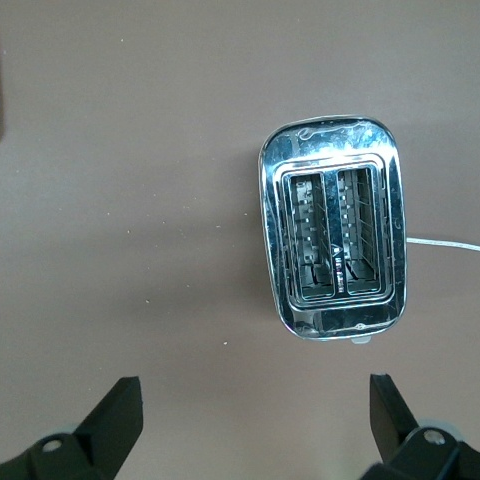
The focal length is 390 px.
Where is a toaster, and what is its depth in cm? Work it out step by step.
Location: (334, 241)
Opposite edges: (325, 117), (342, 338)
Size in pixels = √((342 − 325)² + (338 − 117)²) = 222 px
Real size ≈ 24.5 cm
Distance from the camera = focal length × real size ÷ size in pixels = 390 × 24.5 ÷ 222 = 43.0 cm
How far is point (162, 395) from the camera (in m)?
0.655
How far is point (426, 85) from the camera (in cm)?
56.0
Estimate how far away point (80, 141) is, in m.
0.587
